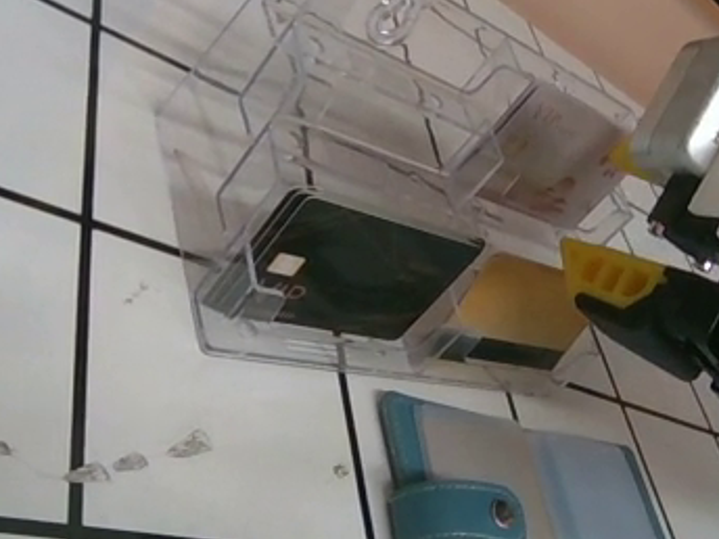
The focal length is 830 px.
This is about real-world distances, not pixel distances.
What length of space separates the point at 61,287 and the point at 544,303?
193 mm

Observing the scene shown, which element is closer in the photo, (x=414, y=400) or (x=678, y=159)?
(x=678, y=159)

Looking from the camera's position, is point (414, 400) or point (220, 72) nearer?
point (414, 400)

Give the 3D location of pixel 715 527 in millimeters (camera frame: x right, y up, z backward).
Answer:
(186, -135, -430)

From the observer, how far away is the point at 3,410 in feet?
0.675

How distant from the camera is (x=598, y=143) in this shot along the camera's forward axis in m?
0.343

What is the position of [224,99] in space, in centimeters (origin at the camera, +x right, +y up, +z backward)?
(-5.7, 7.2, -34.8)

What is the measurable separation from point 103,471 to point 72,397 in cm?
2.2

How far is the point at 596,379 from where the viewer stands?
434mm

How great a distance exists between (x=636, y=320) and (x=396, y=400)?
0.089 m

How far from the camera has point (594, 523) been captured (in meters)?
0.334

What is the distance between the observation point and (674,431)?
460mm

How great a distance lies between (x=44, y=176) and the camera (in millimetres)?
257

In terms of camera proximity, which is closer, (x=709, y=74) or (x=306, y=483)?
(x=709, y=74)

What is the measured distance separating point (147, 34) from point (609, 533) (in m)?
0.278

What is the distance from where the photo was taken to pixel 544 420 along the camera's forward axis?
0.374 m

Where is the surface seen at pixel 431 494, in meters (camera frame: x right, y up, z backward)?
(0.023, -0.073, -0.269)

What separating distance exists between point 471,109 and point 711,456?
284 millimetres

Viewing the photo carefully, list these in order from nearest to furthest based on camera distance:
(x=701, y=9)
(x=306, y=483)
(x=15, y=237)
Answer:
(x=15, y=237) → (x=306, y=483) → (x=701, y=9)

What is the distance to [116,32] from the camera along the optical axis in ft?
1.058

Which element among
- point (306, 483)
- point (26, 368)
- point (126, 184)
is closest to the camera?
point (26, 368)

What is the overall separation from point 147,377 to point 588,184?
21.0cm

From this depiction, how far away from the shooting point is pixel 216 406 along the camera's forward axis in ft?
0.830
